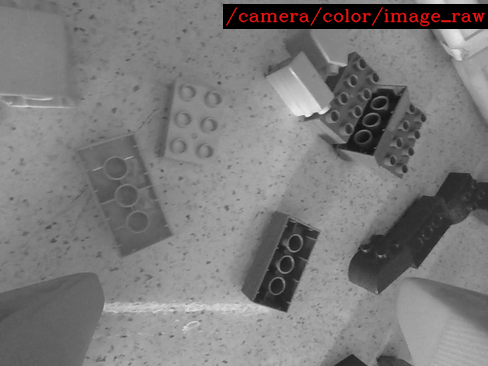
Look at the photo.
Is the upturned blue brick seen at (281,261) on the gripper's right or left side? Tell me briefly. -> Right, as far as I can tell.
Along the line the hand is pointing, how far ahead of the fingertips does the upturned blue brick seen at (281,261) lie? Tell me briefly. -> About 9.7 cm, forward only.
